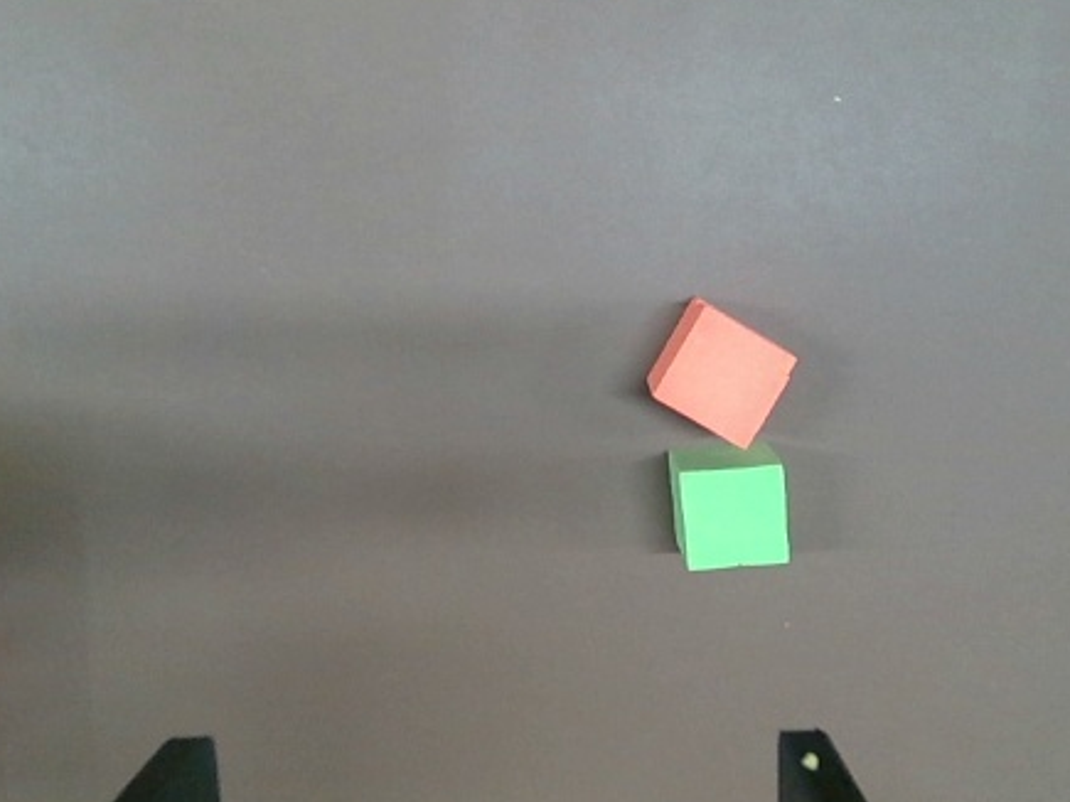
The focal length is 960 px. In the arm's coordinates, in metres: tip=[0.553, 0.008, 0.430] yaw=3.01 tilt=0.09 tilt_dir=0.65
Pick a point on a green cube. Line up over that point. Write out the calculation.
Green cube: pixel (731, 493)
Going straight down, the gripper lands at: (586, 369)
Error right in the image ≈ 0.084 m
Error up in the image ≈ -0.061 m
Image right, in the arm's axes = (cos(yaw), sin(yaw)) = (cos(3.01), sin(3.01)) = (-0.991, 0.131)
Image up, in the arm's axes = (-sin(yaw), cos(yaw)) = (-0.131, -0.991)
Move = error right * image right + error up * image up = 0.084 * (-0.991, 0.131) + (-0.061) * (-0.131, -0.991) = (-0.075, 0.071) m
Target = tip + move = (0.553, 0.008) + (-0.075, 0.071) = (0.478, 0.079) m
Distance to move = sqrt((-0.075)^2 + 0.071^2) = 0.103 m
Already lined up (within 0.02 m)? 0.103 >= 0.02, so no
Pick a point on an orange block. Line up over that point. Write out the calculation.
Orange block: pixel (719, 372)
Going straight down, the gripper lands at: (586, 369)
Error right in the image ≈ 0.076 m
Error up in the image ≈ 0.008 m
Image right, in the arm's axes = (cos(yaw), sin(yaw)) = (cos(3.01), sin(3.01)) = (-0.991, 0.131)
Image up, in the arm's axes = (-sin(yaw), cos(yaw)) = (-0.131, -0.991)
Move = error right * image right + error up * image up = 0.076 * (-0.991, 0.131) + 0.008 * (-0.131, -0.991) = (-0.076, 0.002) m
Target = tip + move = (0.553, 0.008) + (-0.076, 0.002) = (0.477, 0.010) m
Distance to move = sqrt((-0.076)^2 + 0.002^2) = 0.076 m
Already lined up (within 0.02 m)? 0.076 >= 0.02, so no
